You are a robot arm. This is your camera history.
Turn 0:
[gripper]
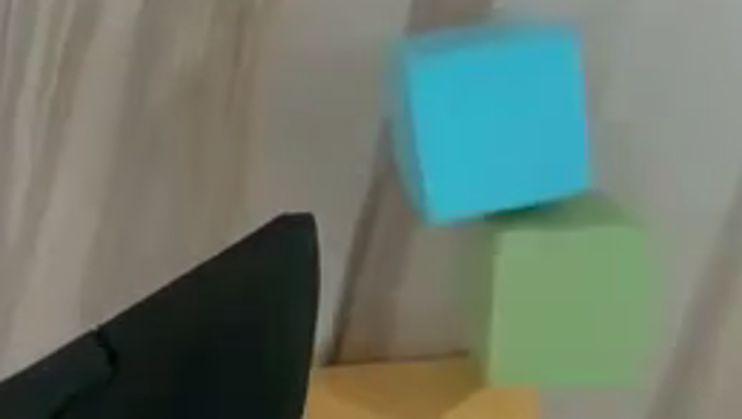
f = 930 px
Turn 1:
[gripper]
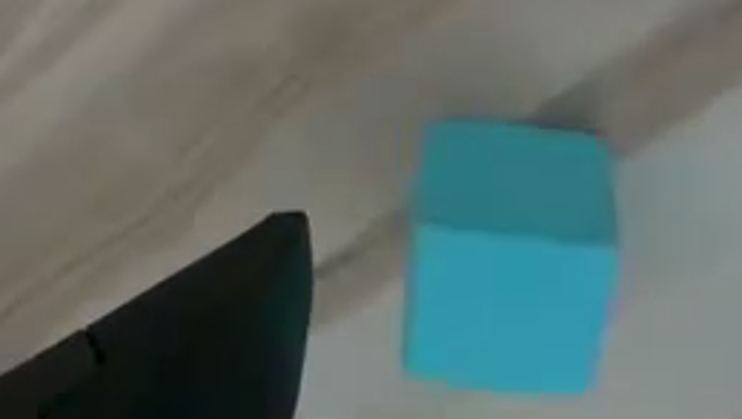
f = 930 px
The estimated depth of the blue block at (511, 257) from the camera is 0.135m.
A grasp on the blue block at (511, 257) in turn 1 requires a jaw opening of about 0.030m.
